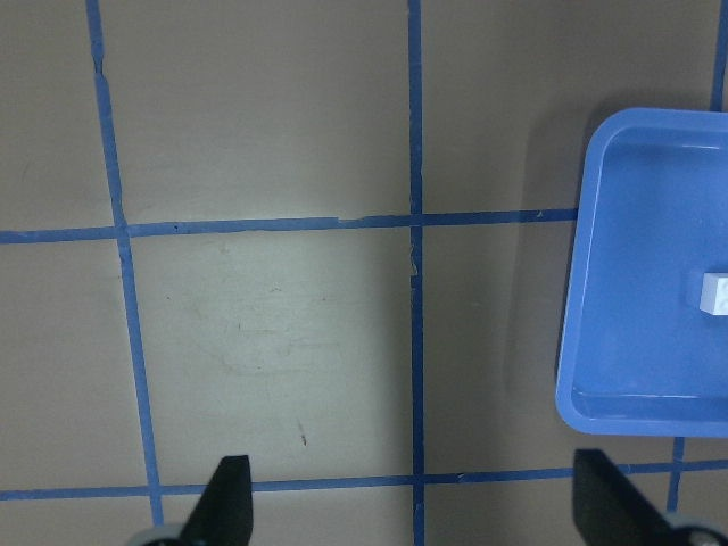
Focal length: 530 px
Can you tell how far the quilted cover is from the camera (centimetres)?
can't see any quilted cover
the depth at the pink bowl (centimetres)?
not visible
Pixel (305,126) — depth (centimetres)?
roughly 42.0 cm
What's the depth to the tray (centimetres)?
roughly 46.0 cm
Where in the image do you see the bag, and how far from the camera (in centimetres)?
no bag visible
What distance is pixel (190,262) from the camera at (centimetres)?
roughly 44.1 cm
